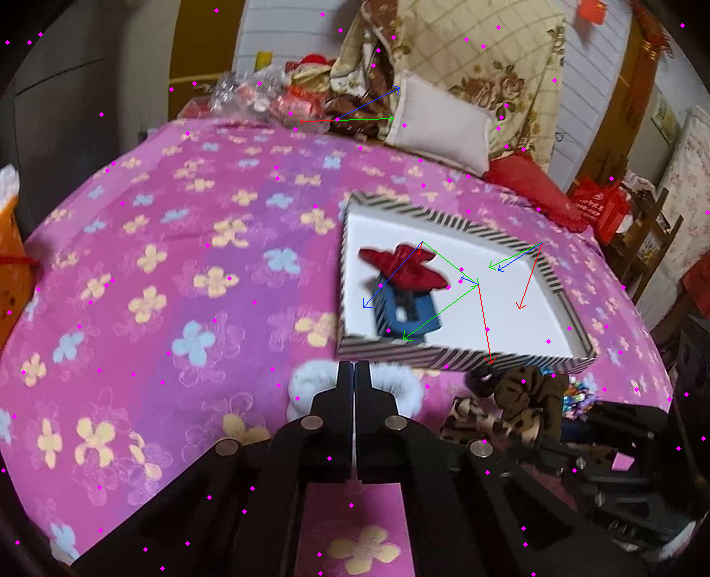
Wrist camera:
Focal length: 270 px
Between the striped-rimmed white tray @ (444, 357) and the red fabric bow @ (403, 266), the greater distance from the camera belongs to the red fabric bow.
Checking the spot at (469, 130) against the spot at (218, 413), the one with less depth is the spot at (218, 413).
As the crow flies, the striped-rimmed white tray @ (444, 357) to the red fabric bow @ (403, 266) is 8.7 cm.
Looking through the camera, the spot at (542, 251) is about 48.4 cm away.
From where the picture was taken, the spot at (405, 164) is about 59.7 cm away.
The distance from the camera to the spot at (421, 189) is 50.4 cm.
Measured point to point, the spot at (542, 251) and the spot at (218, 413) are 62.2 cm apart.
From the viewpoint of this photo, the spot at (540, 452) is 10.7 cm away.
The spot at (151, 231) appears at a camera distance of 26.0 cm.
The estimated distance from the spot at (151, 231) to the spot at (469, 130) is 104.8 cm.
